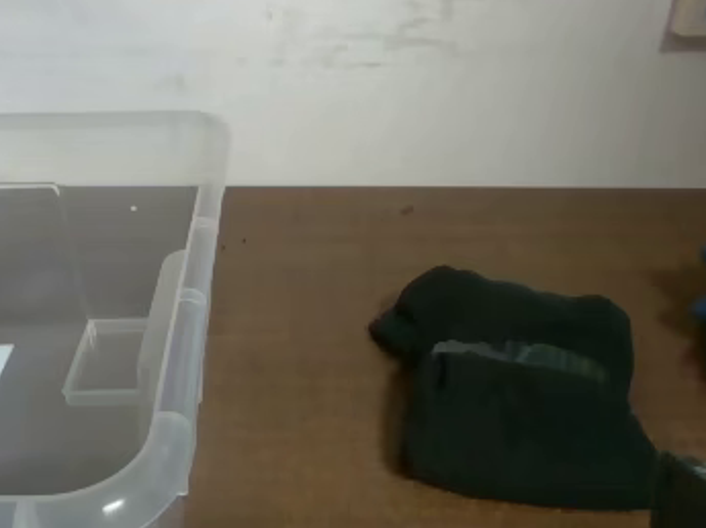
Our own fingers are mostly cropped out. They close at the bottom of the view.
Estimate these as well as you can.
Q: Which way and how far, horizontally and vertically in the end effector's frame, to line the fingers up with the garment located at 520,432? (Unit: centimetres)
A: 11.2 right and 13.0 down
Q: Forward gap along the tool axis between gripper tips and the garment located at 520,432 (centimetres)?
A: 17.5
